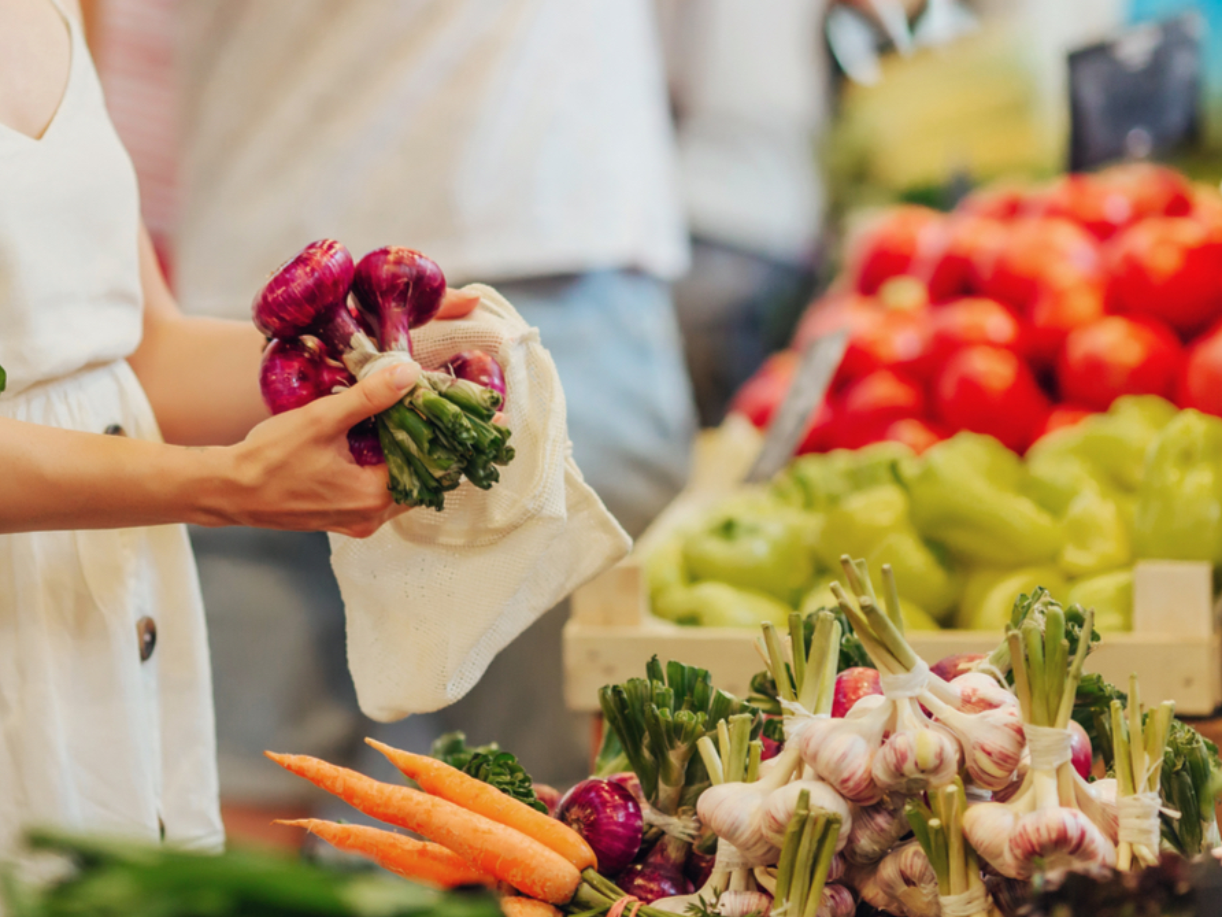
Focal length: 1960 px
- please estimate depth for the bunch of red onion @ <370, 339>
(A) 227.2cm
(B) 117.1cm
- B
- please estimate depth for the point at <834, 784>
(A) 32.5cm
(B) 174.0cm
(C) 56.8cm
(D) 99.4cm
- D
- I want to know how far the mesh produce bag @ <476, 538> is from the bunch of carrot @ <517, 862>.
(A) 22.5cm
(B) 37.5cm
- A
